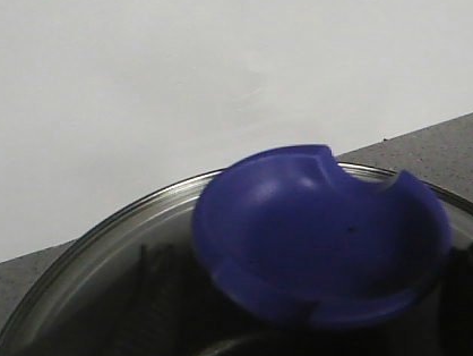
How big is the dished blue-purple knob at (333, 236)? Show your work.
True size: about 5.3 cm
Endpoints: (192, 236), (449, 236)
Size in the image = 449 - 192 = 257 px
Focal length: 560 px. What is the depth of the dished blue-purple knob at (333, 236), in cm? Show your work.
Depth = focal length * true size / size in the image = 560 * 5.3 / 257 = 11.5 cm
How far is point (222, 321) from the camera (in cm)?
18.4
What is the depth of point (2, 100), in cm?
33.4
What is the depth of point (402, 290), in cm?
10.8
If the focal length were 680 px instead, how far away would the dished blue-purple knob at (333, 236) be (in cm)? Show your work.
Depth = focal length * true size / size in the image = 680 * 5.3 / 257 = 14.0 cm
